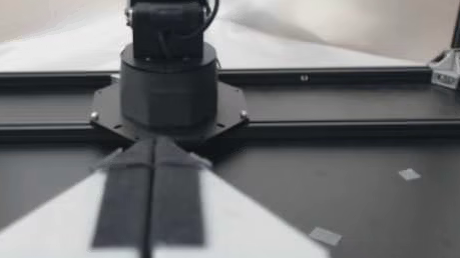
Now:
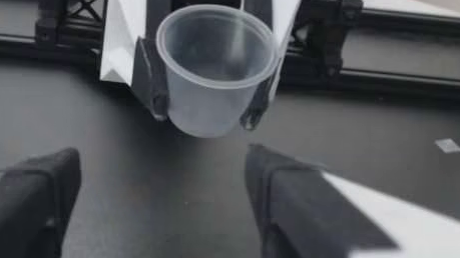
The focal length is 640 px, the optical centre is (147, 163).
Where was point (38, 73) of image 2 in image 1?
[67, 153]
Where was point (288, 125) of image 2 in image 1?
[274, 172]
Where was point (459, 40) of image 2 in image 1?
[416, 85]
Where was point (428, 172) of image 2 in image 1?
[391, 197]
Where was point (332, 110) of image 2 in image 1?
[310, 156]
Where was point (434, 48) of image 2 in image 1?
[395, 95]
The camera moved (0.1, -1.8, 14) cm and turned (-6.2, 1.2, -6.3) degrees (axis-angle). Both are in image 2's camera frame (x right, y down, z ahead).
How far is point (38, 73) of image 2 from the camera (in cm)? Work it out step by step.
In image 1: (67, 153)
Lens distortion: small
Without the rotation = (67, 153) rotated by (6.2, -1.2, 6.3) degrees = (58, 74)
Parallax in x = 58 − 38 = 20 px
Pixels from centre = 58 − 147 = -89 px
Depth = (focal length × move right − pixels from centre × move ahead) / parallax = (640 × 0.1 − (-89) × 14) / 20 = (64 − (-1246)) / 20 = 1310 / 20 = 65.5 cm
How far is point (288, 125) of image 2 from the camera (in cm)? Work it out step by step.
In image 1: (274, 172)
Lens distortion: small
Without the rotation = (274, 172) rotated by (6.2, -1.2, 6.3) degrees = (263, 116)
Parallax in x = 263 − 288 = -25 px
Pixels from centre = 263 − 147 = 116 px
Depth = (focal length × move right − pixels from centre × move ahead) / parallax = (640 × 0.1 − 116 × 14) / (-25) = (64 − 1624) / (-25) = -1560 / (-25) = 62.4 cm
